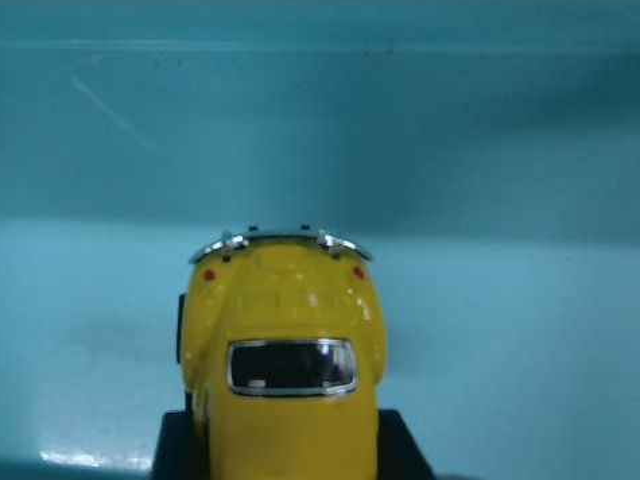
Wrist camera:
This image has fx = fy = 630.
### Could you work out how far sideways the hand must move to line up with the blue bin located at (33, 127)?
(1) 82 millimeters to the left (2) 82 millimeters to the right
1

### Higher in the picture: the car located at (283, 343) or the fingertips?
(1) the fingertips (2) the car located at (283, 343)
2

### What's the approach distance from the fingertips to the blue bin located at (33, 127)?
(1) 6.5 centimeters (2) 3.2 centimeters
1

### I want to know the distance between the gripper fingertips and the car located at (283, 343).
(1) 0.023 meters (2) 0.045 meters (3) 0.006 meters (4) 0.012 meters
2

